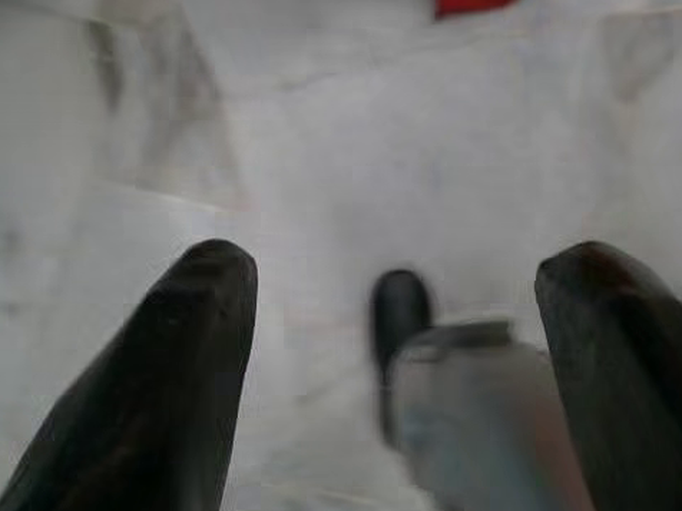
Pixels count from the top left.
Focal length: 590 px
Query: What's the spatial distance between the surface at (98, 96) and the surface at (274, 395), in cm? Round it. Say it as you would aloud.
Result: Thirty-eight centimetres
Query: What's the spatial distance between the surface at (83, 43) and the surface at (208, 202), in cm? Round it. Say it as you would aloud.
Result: Twenty-three centimetres
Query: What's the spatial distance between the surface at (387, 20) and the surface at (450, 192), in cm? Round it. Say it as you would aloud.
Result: Twenty centimetres
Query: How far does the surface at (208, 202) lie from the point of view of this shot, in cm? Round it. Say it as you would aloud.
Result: Sixty-four centimetres
